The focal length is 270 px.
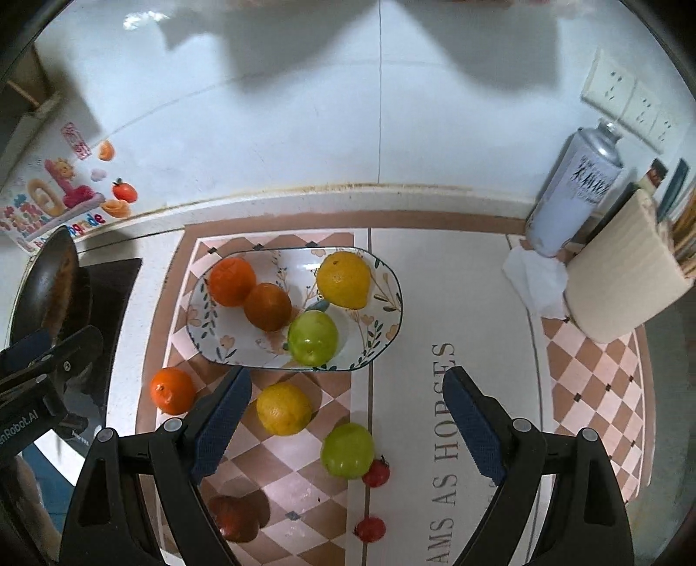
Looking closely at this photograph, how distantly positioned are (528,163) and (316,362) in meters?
0.398

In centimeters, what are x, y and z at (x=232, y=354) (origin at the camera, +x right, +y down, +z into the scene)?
(-13.9, 7.2, 30.3)

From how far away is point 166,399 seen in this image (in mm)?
252

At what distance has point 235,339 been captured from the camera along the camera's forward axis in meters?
0.319

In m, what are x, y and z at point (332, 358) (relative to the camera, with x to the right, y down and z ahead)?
(-0.015, 0.070, 0.295)

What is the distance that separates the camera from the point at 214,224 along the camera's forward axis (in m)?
0.418

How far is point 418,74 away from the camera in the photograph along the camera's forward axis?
20.9 centimetres

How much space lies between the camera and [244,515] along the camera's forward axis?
0.196 m

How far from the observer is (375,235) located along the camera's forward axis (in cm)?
38.5

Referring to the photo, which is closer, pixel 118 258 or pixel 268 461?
pixel 268 461

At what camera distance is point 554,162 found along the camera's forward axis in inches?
10.91

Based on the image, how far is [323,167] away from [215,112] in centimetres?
16.9

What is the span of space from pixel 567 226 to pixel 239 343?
0.484 m

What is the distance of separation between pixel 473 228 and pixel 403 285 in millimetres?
160

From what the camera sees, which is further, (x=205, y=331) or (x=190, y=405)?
(x=205, y=331)

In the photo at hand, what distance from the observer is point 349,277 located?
0.288 m

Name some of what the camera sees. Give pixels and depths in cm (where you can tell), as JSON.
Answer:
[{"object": "floral oval plate", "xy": [386, 314], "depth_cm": 31.3}, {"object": "yellow citrus", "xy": [343, 280], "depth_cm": 28.6}, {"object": "beige holder", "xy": [627, 270]}, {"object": "green apple", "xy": [312, 337], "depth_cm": 26.0}, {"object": "spray can", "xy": [573, 191]}, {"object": "dark red fruit", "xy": [235, 515]}]

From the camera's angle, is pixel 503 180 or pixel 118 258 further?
pixel 118 258
